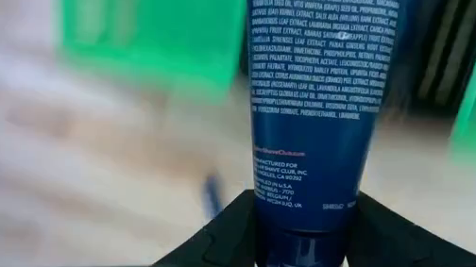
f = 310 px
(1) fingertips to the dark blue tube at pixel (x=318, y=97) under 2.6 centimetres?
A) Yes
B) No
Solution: B
